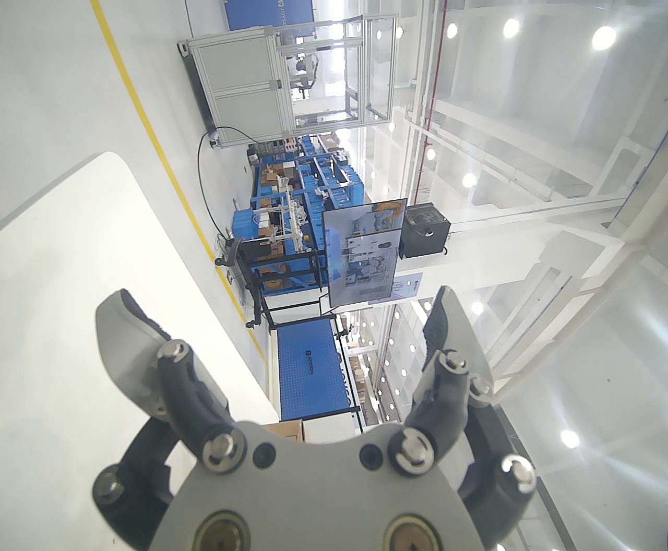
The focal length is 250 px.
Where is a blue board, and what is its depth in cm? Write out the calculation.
Position in the image: (309, 366)
Endpoints: (297, 324), (316, 414)
Size in pixels = sqrt((316 - 297)^2 + (414 - 324)^2) = 92 px
True size ≈ 145.0 cm
Depth = focal length * true size / size in pixels = 250 * 145.0 / 92 = 394.0 cm
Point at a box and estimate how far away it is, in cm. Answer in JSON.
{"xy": [288, 429], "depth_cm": 38.1}
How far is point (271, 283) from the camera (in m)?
3.564
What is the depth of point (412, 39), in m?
4.155
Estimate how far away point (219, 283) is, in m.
2.322
